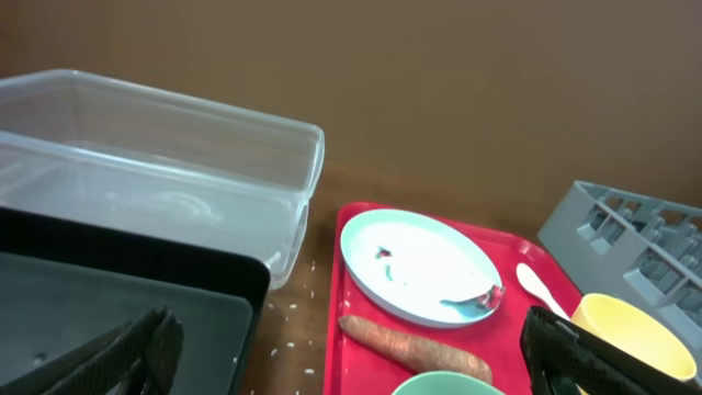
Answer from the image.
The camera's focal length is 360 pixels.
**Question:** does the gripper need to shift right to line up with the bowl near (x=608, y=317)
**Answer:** Yes

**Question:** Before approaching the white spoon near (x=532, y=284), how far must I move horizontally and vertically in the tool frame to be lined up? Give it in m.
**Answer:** It's 0.217 metres right and 0.208 metres down.

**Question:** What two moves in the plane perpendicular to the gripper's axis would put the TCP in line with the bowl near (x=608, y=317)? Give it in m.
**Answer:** Go 0.215 metres right and 0.147 metres down.

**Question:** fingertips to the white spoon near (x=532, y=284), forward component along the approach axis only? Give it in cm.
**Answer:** The white spoon near (x=532, y=284): 26.6 centimetres.

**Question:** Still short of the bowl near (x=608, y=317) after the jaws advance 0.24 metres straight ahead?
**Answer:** No

